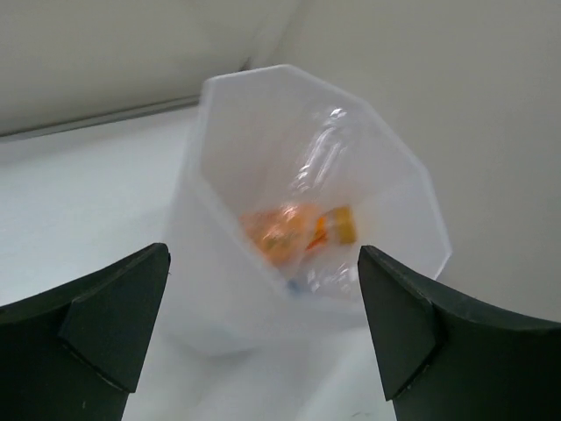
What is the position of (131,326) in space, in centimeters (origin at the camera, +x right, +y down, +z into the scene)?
(-4.8, 3.8, 11.4)

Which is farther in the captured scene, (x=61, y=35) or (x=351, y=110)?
(x=61, y=35)

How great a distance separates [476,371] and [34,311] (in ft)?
0.300

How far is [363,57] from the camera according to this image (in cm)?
58.8

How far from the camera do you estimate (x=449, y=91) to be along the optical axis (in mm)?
520

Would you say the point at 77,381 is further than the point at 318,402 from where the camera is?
No

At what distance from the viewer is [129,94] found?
1.746 feet

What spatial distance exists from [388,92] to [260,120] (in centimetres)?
35.6

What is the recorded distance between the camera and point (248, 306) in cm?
24.7

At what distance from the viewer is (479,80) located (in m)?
0.487

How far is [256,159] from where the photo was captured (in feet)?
1.181

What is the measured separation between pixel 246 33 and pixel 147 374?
0.535 m

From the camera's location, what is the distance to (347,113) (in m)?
0.340

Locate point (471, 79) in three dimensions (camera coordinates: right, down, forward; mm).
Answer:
(286, -195, 494)

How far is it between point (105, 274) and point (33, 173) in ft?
1.364

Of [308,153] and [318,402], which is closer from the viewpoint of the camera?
[308,153]

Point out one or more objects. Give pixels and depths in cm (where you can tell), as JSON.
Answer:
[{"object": "bin", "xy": [215, 281], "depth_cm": 26.7}, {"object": "orange bottle", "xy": [282, 230], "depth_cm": 35.0}, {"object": "clear bottle", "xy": [322, 152]}]

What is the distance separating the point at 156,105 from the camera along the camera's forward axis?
0.586 m
